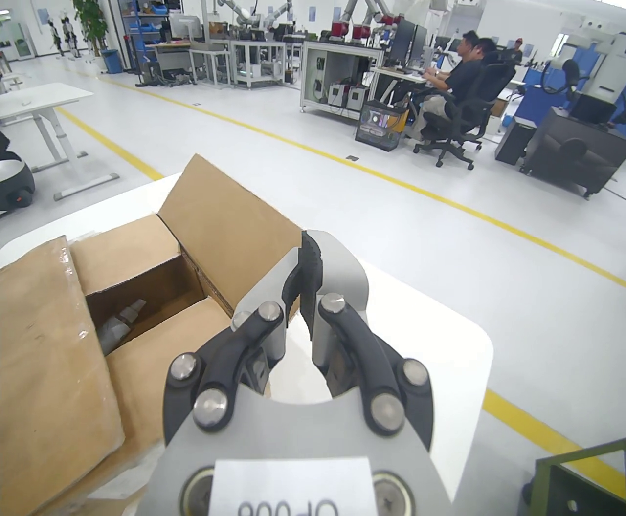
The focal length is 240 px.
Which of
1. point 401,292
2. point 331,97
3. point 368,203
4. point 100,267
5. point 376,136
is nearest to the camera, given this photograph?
point 100,267

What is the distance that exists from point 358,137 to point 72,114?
3.937 metres

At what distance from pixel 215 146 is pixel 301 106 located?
162.1 cm

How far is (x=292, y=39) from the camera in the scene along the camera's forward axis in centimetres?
461.6

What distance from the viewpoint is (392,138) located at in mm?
2566

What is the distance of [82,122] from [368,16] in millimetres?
4065

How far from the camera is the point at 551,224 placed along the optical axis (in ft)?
6.008

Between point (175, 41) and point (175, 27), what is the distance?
10.04 inches

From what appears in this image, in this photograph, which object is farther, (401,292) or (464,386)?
(401,292)

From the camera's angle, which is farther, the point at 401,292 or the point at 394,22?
the point at 394,22

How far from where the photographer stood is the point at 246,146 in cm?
246.3

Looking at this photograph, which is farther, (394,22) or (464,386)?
(394,22)

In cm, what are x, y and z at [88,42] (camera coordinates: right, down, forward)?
(-443.2, -425.6, 425.4)

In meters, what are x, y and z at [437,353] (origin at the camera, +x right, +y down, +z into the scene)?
(0.236, 0.184, 0.407)

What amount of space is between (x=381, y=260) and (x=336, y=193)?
0.757m

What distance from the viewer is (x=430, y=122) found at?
2.464 m

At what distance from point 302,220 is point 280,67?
4566mm

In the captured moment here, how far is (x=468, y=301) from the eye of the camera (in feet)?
4.020

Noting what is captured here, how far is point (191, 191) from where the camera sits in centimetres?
36.9

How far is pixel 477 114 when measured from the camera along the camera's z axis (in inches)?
84.97

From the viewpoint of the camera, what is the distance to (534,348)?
1.043 m

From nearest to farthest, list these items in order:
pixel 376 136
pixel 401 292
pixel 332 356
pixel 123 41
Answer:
1. pixel 332 356
2. pixel 401 292
3. pixel 376 136
4. pixel 123 41

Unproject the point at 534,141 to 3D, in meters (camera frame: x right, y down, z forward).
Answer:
(2.589, -1.226, 2.423)
